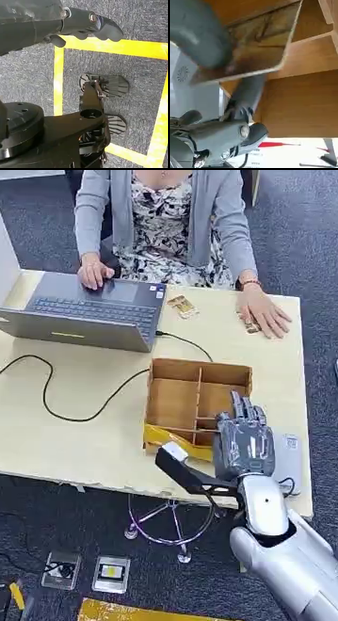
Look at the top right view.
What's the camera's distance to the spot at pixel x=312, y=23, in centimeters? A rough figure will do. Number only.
14
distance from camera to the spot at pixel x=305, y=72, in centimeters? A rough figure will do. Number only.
25
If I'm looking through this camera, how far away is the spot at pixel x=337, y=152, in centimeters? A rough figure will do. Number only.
363
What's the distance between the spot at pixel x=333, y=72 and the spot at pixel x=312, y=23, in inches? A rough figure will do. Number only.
4
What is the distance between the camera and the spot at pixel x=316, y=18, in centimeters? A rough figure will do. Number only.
14
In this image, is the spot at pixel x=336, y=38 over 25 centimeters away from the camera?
no
